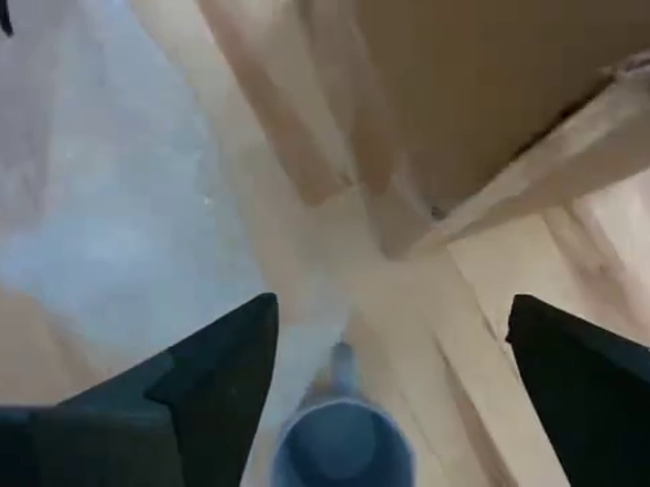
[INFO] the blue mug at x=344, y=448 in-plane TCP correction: Left: 3 centimeters, down: 21 centimeters.
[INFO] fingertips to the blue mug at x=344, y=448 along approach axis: 17 centimeters.
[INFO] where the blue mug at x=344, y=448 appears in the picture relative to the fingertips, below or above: Below.
